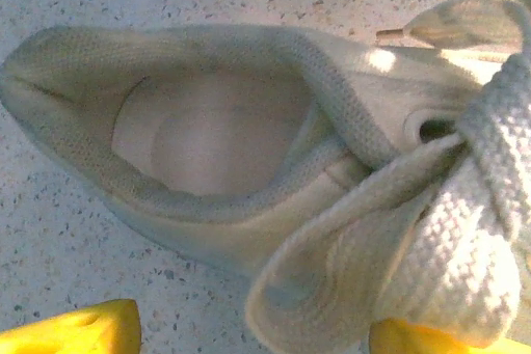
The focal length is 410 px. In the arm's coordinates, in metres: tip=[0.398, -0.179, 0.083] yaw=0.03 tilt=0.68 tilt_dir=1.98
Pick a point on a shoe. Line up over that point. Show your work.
Shoe: at (324, 166)
Where the gripper would land: (254, 327)
Offset right in the image ~ 0.019 m
Offset up in the image ~ 0.034 m
Image right, in the arm's axes = (cos(yaw), sin(yaw)) = (cos(0.03), sin(0.03)) = (1.000, 0.030)
Image up, in the arm's axes = (-sin(yaw), cos(yaw)) = (-0.030, 1.000)
Move = offset right * image right + offset up * image up = 0.019 * (1.000, 0.030) + 0.034 * (-0.030, 1.000) = (0.018, 0.035) m
Target = tip + move = (0.398, -0.179) + (0.018, 0.035) = (0.416, -0.144) m
Length of the move = sqrt(0.018**2 + 0.035**2) = 0.039 m
Lined up before moving (within 0.02 m)? 0.039 >= 0.02, so no
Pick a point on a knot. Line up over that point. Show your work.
Knot: at (513, 132)
Where the gripper would land: (254, 327)
Offset right in the image ~ 0.051 m
Offset up in the image ~ 0.037 m
Image right, in the arm's axes = (cos(yaw), sin(yaw)) = (cos(0.03), sin(0.03)) = (1.000, 0.030)
Image up, in the arm's axes = (-sin(yaw), cos(yaw)) = (-0.030, 1.000)
Move = offset right * image right + offset up * image up = 0.051 * (1.000, 0.030) + 0.037 * (-0.030, 1.000) = (0.050, 0.039) m
Target = tip + move = (0.398, -0.179) + (0.050, 0.039) = (0.448, -0.140) m
Length of the move = sqrt(0.050**2 + 0.039**2) = 0.063 m
Lined up before moving (within 0.02 m)? 0.063 >= 0.02, so no
